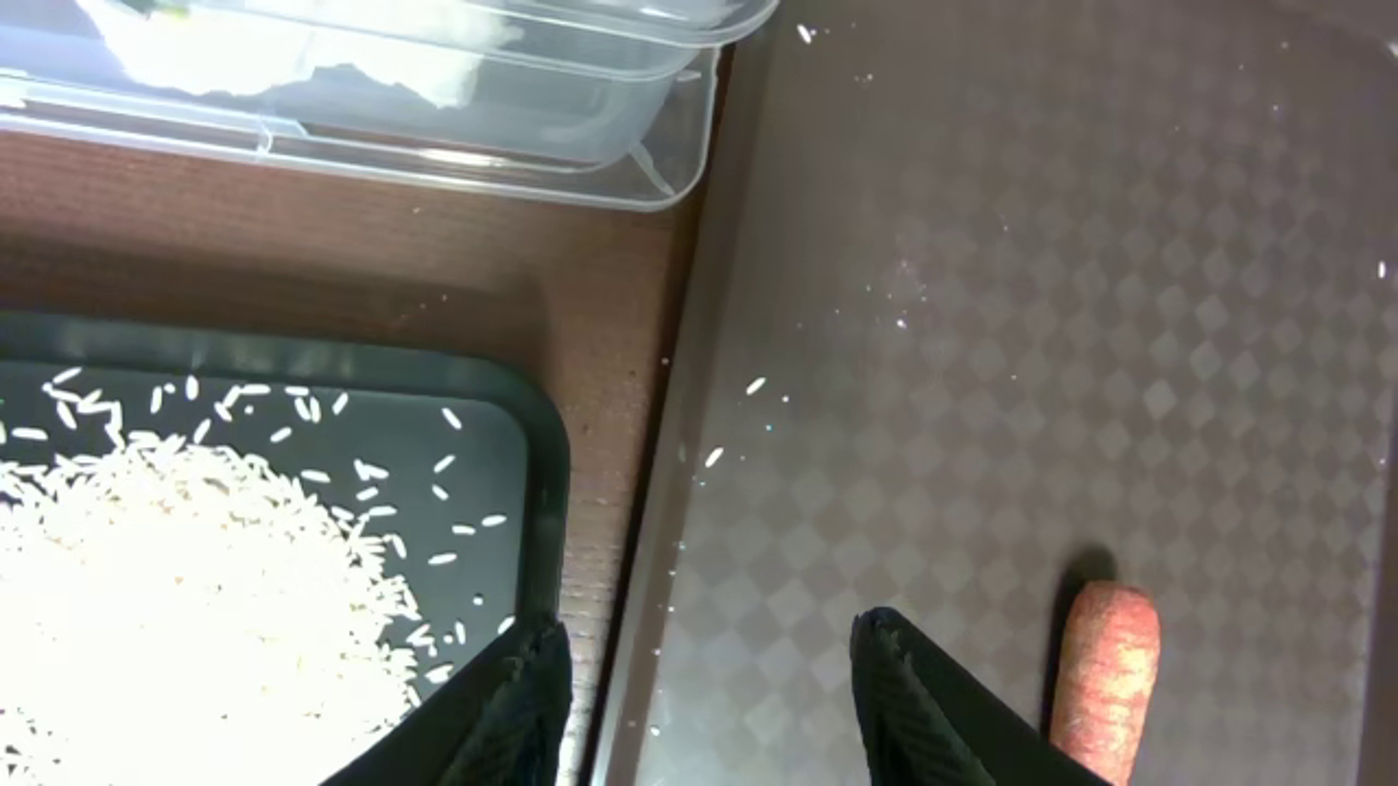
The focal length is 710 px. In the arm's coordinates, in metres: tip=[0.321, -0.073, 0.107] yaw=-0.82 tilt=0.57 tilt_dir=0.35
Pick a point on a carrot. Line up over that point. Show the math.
Carrot: pixel (1108, 664)
Going straight down, the gripper lands at: (604, 533)
Error right in the image ≈ 0.153 m
Error up in the image ≈ -0.041 m
Image right, in the arm's axes = (cos(yaw), sin(yaw)) = (cos(-0.82), sin(-0.82)) = (0.682, -0.731)
Image up, in the arm's axes = (-sin(yaw), cos(yaw)) = (0.731, 0.682)
Move = error right × image right + error up × image up = 0.153 × (0.682, -0.731) + (-0.041) × (0.731, 0.682) = (0.074, -0.140) m
New position = tip + move = (0.321, -0.073) + (0.074, -0.140) = (0.395, -0.213) m
Distance to move = √(0.074² + (-0.140)²) = 0.158 m
Already lined up (within 0.02 m)? 0.158 ≥ 0.02, so no
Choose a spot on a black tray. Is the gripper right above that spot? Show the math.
Black tray: pixel (503, 479)
Going straight down, the gripper lands at: (604, 533)
Error right in the image ≈ -0.029 m
Error up in the image ≈ 0.016 m
Image right, in the arm's axes = (cos(yaw), sin(yaw)) = (cos(-0.82), sin(-0.82)) = (0.682, -0.731)
Image up, in the arm's axes = (-sin(yaw), cos(yaw)) = (0.731, 0.682)
Move = error right × image right + error up × image up = -0.029 × (0.682, -0.731) + 0.016 × (0.731, 0.682) = (-0.008, 0.032) m
New position = tip + move = (0.321, -0.073) + (-0.008, 0.032) = (0.313, -0.041) m
Distance to move = √((-0.008)² + 0.032²) = 0.033 m
Lined up (within 0.02 m)? 0.033 ≥ 0.02, so no
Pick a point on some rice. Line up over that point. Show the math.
Rice: pixel (182, 566)
Going straight down, the gripper lands at: (604, 533)
Error right in the image ≈ -0.109 m
Error up in the image ≈ -0.007 m
Image right, in the arm's axes = (cos(yaw), sin(yaw)) = (cos(-0.82), sin(-0.82)) = (0.682, -0.731)
Image up, in the arm's axes = (-sin(yaw), cos(yaw)) = (0.731, 0.682)
Move = error right × image right + error up × image up = -0.109 × (0.682, -0.731) + (-0.007) × (0.731, 0.682) = (-0.079, 0.075) m
New position = tip + move = (0.321, -0.073) + (-0.079, 0.075) = (0.242, 0.002) m
Distance to move = √((-0.079)² + 0.075²) = 0.109 m
Already lined up (within 0.02 m)? 0.109 ≥ 0.02, so no
